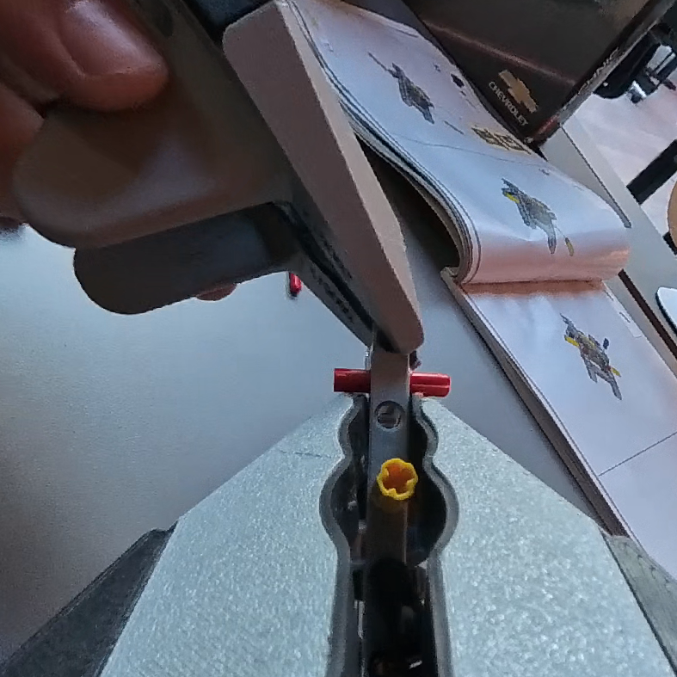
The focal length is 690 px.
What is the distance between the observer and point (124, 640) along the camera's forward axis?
76mm

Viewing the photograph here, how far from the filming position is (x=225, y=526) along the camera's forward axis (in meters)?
0.095

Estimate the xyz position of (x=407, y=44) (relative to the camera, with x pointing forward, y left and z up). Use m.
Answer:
(0.582, -0.056, 0.216)

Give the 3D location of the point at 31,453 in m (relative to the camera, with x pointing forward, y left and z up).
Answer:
(0.194, 0.083, -0.034)

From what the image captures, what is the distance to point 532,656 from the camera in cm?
7.0

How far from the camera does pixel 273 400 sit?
258 millimetres

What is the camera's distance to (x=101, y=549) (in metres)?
0.185

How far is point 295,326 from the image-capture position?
0.959ft

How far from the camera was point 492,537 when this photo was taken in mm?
90

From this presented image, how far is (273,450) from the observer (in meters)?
0.114

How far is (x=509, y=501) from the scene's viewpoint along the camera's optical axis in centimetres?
9.8

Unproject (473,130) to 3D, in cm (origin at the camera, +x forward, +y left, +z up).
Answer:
(53.9, -10.1, 14.4)
